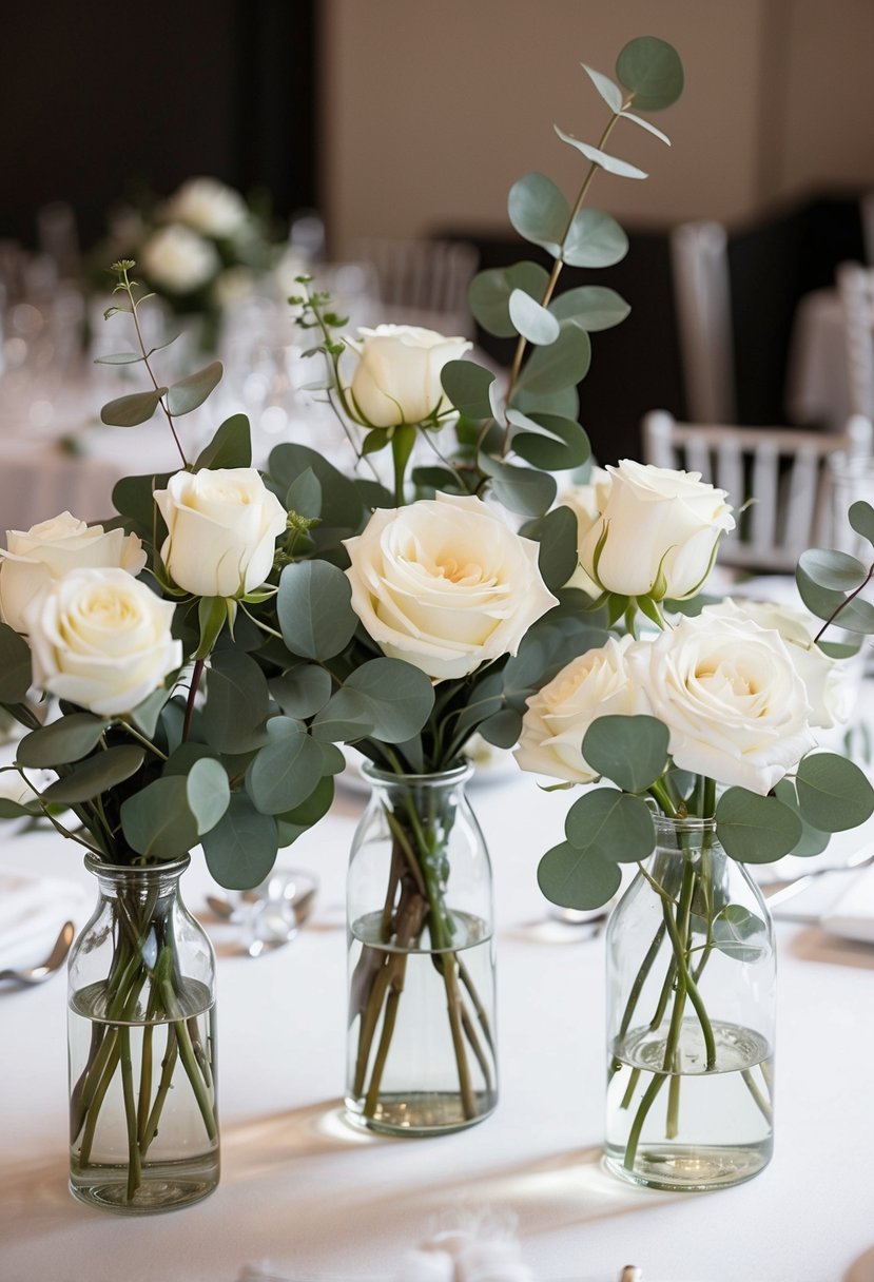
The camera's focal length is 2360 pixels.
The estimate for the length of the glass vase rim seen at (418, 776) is 51 mm.
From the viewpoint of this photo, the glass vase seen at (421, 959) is 1122 mm away.
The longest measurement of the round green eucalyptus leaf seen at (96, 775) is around 46 mm.
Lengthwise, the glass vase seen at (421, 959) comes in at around 172 mm.
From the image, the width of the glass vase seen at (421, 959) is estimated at 69 mm.
